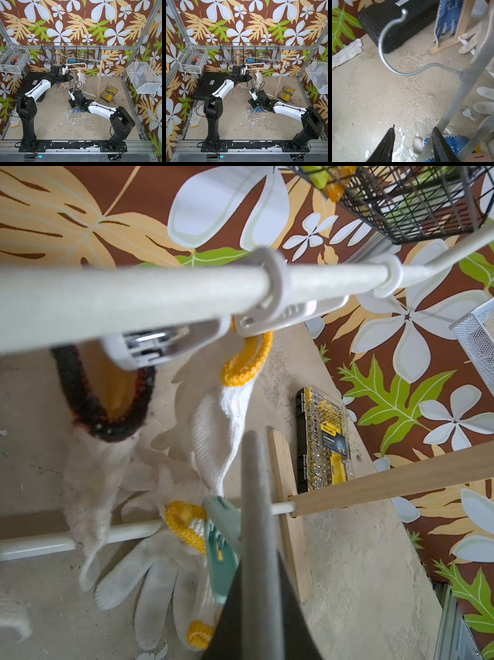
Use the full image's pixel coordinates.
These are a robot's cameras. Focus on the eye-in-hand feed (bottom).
Please determine how far apart point (244, 577) and point (427, 337) are. (Unit: centimeters)
Answer:
64.8
How far back from the lens is point (440, 640), in centimeters?
Answer:
54.7
Is point (22, 439) more than 15 centimetres from where the picture was taken? Yes or no?
Answer:
yes
Could you check if point (427, 337) is closer to the camera than 30 centimetres? Yes or no?
Answer:
no
Depth reading at point (407, 595), in centimeters?
Answer:
52.9
Is point (467, 621) at a shallower depth than point (47, 546)? Yes or no?
Answer:
no
